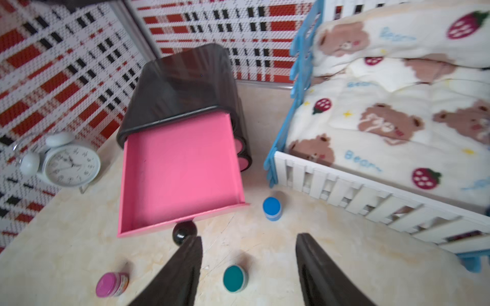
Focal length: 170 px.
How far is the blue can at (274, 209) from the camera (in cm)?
28.1
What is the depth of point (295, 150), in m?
0.323
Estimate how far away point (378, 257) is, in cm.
26.3
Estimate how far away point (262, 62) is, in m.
0.558
